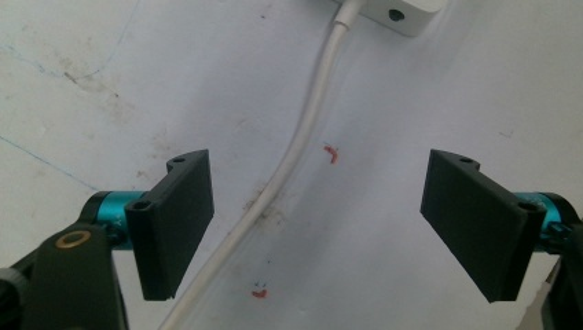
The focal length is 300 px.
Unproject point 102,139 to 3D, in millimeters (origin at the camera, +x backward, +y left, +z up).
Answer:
(-188, 120, 16)

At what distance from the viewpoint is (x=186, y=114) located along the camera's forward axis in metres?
0.184

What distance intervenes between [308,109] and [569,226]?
0.128 m

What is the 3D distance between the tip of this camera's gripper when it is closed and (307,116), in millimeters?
73

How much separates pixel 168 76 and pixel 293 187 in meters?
0.104

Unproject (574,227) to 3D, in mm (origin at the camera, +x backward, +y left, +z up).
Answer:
(-73, -70, -16)

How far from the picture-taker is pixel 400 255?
0.575 feet

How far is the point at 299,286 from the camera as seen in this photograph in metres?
0.180

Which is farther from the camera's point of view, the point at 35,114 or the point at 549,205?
the point at 35,114

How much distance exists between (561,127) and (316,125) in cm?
14.0

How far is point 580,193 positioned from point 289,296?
178 mm

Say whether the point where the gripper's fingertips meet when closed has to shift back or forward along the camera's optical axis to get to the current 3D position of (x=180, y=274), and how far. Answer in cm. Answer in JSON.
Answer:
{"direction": "back", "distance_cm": 3.0}

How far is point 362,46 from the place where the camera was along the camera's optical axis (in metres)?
0.176

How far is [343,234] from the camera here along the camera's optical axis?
178 millimetres

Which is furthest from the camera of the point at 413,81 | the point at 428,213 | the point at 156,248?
the point at 413,81

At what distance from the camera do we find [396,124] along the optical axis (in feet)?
0.575

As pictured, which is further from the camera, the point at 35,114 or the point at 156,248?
the point at 35,114

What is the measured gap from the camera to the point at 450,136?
0.173 meters

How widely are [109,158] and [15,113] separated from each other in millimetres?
71

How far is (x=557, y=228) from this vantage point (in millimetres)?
73

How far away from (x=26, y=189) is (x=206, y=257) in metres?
0.128

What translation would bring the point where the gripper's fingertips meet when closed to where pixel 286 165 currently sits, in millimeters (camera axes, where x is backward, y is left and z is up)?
(-66, 13, 6)

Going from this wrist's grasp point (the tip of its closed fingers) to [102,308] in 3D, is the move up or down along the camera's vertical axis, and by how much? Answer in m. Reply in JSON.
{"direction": "down", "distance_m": 0.017}

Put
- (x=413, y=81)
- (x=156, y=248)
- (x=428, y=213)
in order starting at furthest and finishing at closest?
(x=413, y=81)
(x=428, y=213)
(x=156, y=248)

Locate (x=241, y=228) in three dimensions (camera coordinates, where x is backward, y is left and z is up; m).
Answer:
(-0.180, 0.030, -0.039)

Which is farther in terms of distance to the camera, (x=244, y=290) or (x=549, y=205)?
(x=244, y=290)

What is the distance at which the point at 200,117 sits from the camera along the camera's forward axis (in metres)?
0.184
